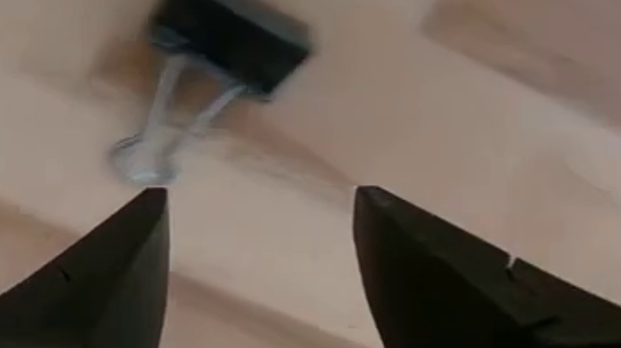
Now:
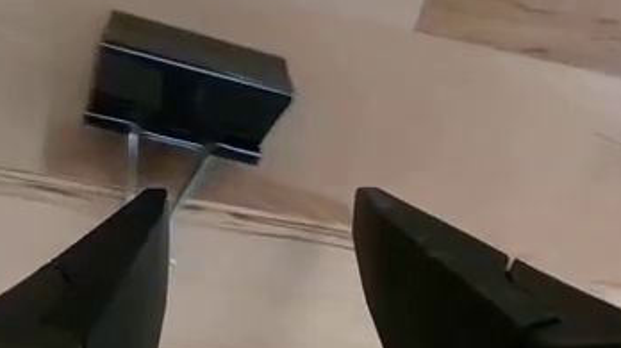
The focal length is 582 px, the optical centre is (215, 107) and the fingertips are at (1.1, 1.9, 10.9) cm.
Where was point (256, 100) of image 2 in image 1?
[279, 53]
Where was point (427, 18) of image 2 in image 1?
[428, 22]
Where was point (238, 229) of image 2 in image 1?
[234, 160]
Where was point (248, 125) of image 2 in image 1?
[268, 72]
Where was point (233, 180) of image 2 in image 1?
[242, 114]
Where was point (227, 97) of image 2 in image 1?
[259, 45]
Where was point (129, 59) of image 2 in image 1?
out of view
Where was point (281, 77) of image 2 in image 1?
[302, 40]
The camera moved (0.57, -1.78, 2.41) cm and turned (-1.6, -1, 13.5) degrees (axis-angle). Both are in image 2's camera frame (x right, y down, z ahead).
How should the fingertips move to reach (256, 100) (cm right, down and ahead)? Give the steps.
Same point in image 1: (279, 53)
Lens distortion: small
Corrected for the turn = (279, 53) rotated by (1.6, 1, -13.5) degrees = (273, 22)
Disparity in y = 22 - 100 = -78 px
Pixels from centre = 22 - 107 = -85 px
Depth = (focal length * move down - pixels from centre * move ahead) / disparity = (582 * (-1.78) - (-85) * 2.41) / (-78) = (-1035.96 - (-204.85)) / (-78) = -831.11 / (-78) = 10.7 cm
Right of the camera = (x - centre x) * depth / focal length = (256 - 215) * 10.7 / 582 = 0.8 cm
Down from the camera = (y - centre y) * depth / focal length = (100 - 107) * 10.7 / 582 = -0.1 cm
Offset = (right, down, depth) - fingertips = (0.8, -0.1, 10.7) - (1.1, 1.9, 10.9) = (-0.3, -2.0, -0.2) cm
Between the fingers? no
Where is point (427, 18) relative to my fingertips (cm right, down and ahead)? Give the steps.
Same point in image 1: (428, 22)
Lens distortion: small
Corrected for the turn = (428, 22) rotated by (1.6, 1, -13.5) degrees = (413, -44)
Disparity in y = -44 - 18 = -62 px
Pixels from centre = -44 - 107 = -151 px
Depth = (focal length * move down - pixels from centre * move ahead) / disparity = (582 * (-1.78) - (-151) * 2.41) / (-62) = (-1035.96 - (-363.91)) / (-62) = -672.05 / (-62) = 10.8 cm
Right of the camera = (x - centre x) * depth / focal length = (427 - 215) * 10.8 / 582 = 3.9 cm
Down from the camera = (y - centre y) * depth / focal length = (18 - 107) * 10.8 / 582 = -1.7 cm
Offset = (right, down, depth) - fingertips = (3.9, -1.7, 10.8) - (1.1, 1.9, 10.9) = (2.8, -3.6, -0.1) cm
Between the fingers? no
